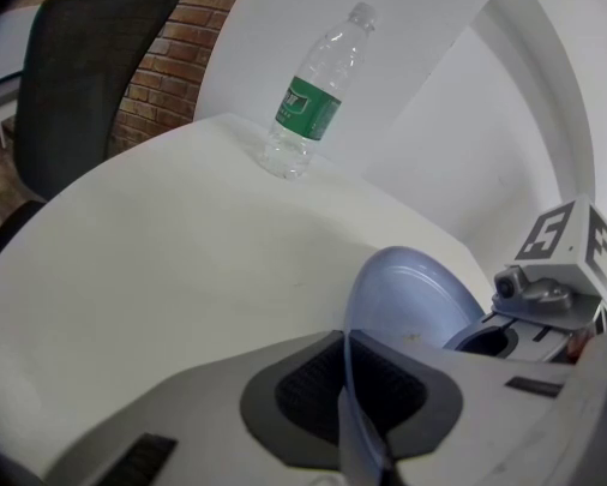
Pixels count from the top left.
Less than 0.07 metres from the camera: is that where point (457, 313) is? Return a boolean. False
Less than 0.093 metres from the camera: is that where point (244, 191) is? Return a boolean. False
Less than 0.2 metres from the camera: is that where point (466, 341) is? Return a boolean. True
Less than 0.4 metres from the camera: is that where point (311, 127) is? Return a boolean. True
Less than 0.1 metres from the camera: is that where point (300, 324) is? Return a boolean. False
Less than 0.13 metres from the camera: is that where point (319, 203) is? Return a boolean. False
